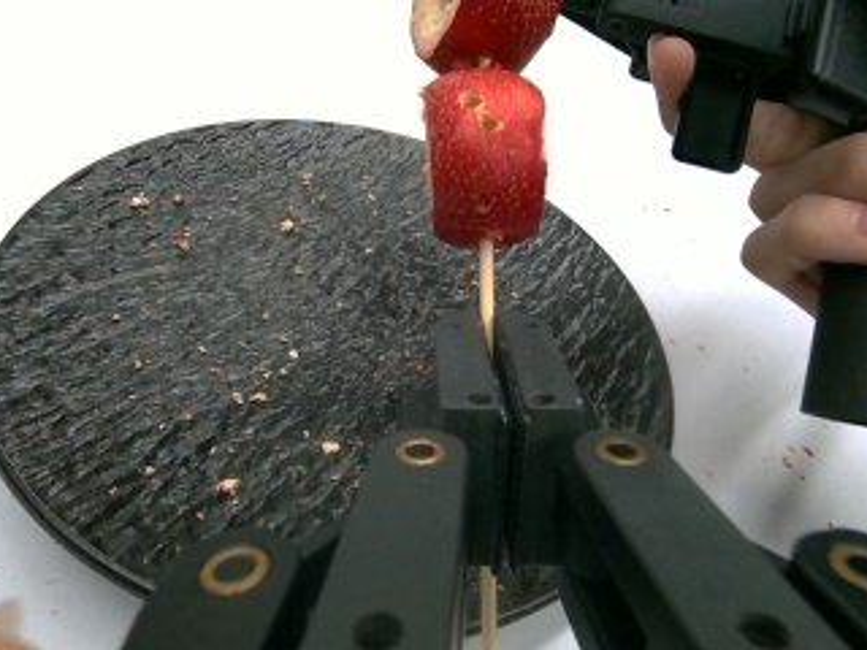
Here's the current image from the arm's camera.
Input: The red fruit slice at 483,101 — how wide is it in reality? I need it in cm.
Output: 1.8 cm
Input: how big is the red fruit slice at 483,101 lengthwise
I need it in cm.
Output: 2.7 cm
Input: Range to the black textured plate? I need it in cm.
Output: 19.2 cm
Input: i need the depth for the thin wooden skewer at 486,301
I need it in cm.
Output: 10.9 cm
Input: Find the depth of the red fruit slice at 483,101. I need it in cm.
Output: 9.2 cm
